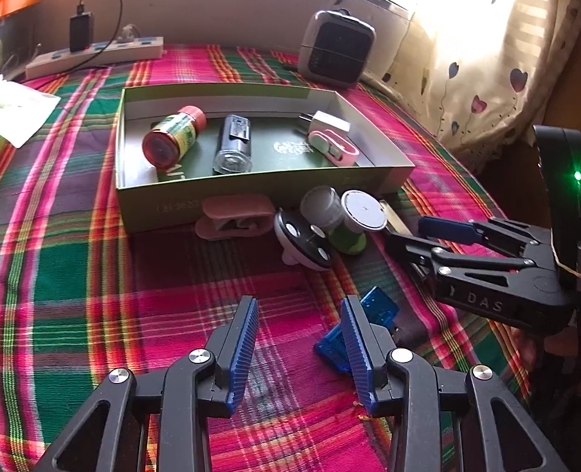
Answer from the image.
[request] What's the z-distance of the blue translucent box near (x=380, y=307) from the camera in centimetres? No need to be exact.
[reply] 15
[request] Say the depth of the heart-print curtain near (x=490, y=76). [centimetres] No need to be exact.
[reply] 47
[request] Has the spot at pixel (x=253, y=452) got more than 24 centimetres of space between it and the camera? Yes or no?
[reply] no
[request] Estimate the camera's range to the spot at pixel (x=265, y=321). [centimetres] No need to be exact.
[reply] 14
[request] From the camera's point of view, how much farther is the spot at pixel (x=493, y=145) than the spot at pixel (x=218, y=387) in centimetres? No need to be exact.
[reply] 64
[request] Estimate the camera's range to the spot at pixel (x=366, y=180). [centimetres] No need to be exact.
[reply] 22
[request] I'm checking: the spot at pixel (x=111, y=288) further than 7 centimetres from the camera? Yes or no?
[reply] yes
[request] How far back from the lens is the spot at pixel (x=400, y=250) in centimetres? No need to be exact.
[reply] 19
